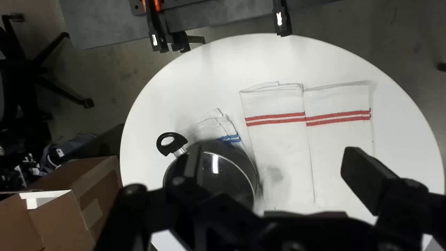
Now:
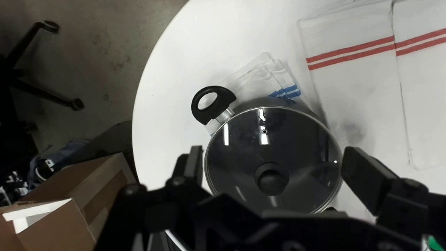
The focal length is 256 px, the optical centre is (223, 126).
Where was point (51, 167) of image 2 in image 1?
[60, 156]
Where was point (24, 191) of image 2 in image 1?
[36, 172]
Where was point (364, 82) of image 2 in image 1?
[284, 139]
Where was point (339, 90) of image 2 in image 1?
[267, 142]
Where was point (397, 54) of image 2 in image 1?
[307, 125]
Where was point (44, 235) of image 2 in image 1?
[48, 214]
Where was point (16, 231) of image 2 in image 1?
[28, 208]
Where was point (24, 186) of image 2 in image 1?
[37, 167]
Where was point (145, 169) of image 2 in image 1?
[127, 176]
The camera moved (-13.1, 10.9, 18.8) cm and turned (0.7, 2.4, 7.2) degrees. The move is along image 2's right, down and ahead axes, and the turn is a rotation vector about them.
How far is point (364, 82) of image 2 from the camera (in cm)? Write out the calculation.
In image 1: (284, 139)
Lens distortion: small
Corrected for the turn = (284, 139) rotated by (-0.7, -2.4, -7.2) degrees = (274, 135)
Shift in x = 274 - 364 = -90 px
Pixels from centre = 274 - 223 = 51 px
Depth = (focal length * move right - pixels from centre * move ahead) / shift = (256 * (-13.1) - 51 * 18.8) / (-90) = (-3353.6 - 958.8) / (-90) = -4312.4 / (-90) = 47.9 cm
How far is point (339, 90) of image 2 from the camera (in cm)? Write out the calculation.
In image 1: (267, 142)
Lens distortion: small
Corrected for the turn = (267, 142) rotated by (-0.7, -2.4, -7.2) degrees = (258, 140)
Shift in x = 258 - 339 = -81 px
Pixels from centre = 258 - 223 = 35 px
Depth = (focal length * move right - pixels from centre * move ahead) / shift = (256 * (-13.1) - 35 * 18.8) / (-81) = (-3353.6 - 658) / (-81) = -4011.6 / (-81) = 49.5 cm
